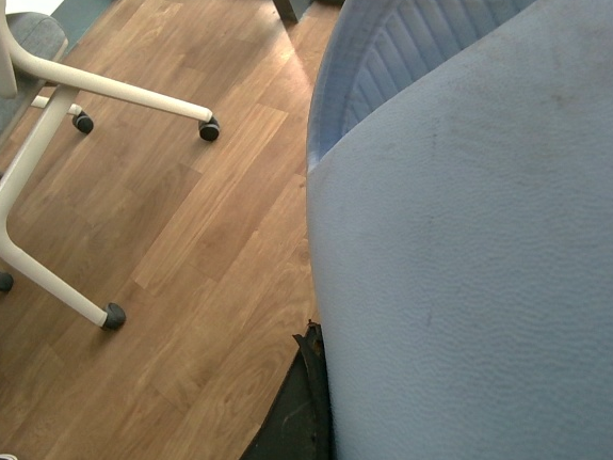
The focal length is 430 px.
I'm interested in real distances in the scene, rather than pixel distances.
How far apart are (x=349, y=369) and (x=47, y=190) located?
1193 mm

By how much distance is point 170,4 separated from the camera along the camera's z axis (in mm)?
1325

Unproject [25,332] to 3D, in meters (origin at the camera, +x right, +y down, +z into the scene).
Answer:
(-0.592, 0.215, 0.863)

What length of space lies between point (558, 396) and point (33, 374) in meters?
0.978

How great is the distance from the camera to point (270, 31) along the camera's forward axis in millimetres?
1096

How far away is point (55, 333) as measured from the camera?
0.835m

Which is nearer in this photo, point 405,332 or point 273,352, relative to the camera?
point 405,332

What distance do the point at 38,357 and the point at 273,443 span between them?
955 millimetres

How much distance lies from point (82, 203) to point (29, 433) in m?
0.501

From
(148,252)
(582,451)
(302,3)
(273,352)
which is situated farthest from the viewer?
(302,3)

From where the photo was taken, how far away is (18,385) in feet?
2.644

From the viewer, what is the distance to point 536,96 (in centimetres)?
6.5

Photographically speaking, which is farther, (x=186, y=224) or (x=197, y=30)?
(x=197, y=30)

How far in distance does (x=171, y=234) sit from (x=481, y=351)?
33.51 inches

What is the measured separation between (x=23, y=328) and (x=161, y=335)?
0.356m

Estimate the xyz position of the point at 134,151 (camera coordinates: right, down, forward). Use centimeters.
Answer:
(-41.7, -19.1, 102.6)

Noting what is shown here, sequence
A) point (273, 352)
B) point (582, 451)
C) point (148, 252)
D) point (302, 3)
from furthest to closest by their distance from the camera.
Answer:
point (302, 3)
point (148, 252)
point (273, 352)
point (582, 451)

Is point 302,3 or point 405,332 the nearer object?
point 405,332

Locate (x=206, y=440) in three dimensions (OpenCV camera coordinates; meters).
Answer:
(-0.155, 0.324, 0.637)

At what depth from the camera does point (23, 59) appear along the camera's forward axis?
1.749 ft

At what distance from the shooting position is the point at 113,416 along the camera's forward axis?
709 mm

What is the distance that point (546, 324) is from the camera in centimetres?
6.3

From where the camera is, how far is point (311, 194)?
0.090 m
